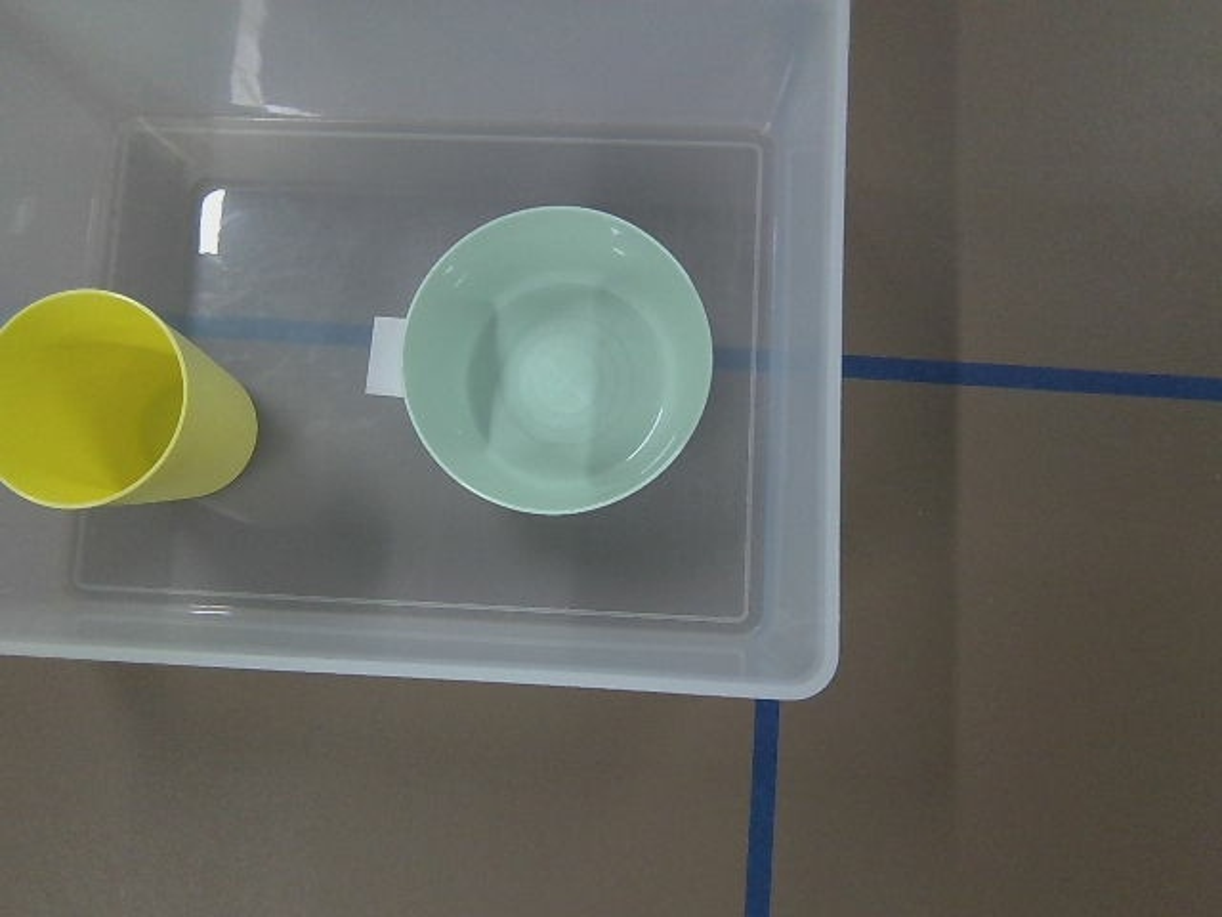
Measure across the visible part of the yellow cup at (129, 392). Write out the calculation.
Real span ≈ 7.2 cm
Edge pixels: (129, 298), (129, 503)
Apparent span = 503 − 298 = 205 px
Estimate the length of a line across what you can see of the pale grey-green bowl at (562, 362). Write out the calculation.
Real span ≈ 12.1 cm
Edge pixels: (445, 472), (666, 250)
Apparent span = √((666 − 445)² + (472 − 250)²) = 313 px
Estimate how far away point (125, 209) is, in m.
0.403
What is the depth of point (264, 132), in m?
0.404
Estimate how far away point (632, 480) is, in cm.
36.2
